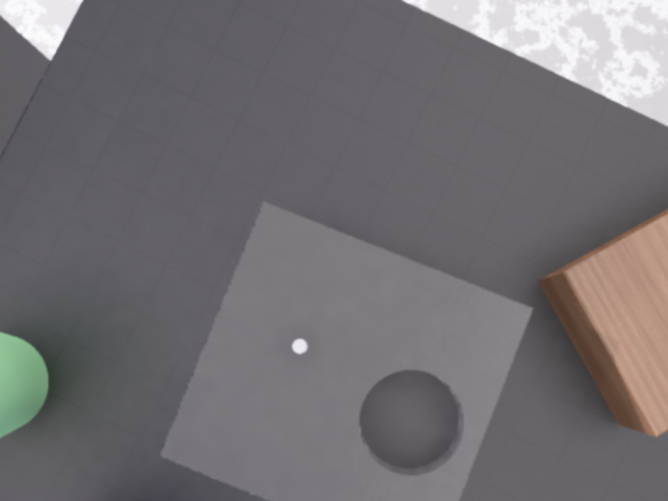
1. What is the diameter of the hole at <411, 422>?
About 3.4 cm
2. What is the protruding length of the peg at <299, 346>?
About 1.0 cm
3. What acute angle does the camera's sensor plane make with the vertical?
About 82°
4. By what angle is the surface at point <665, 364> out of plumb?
About 90°
